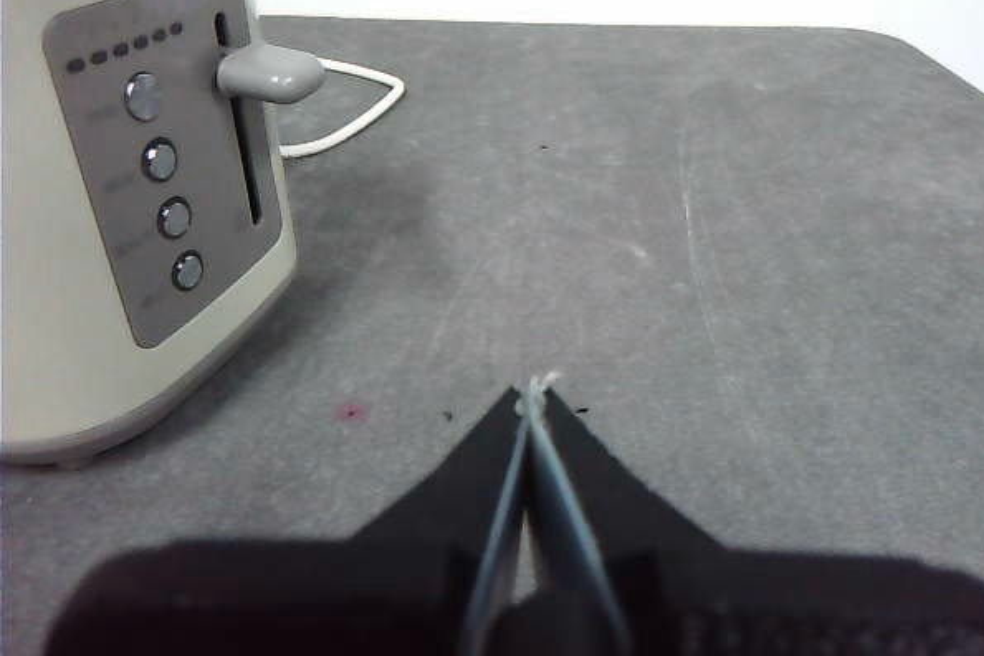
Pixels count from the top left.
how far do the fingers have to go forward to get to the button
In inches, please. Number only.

4.3

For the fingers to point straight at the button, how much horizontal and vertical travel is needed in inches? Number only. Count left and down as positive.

(4.6, -1.4)

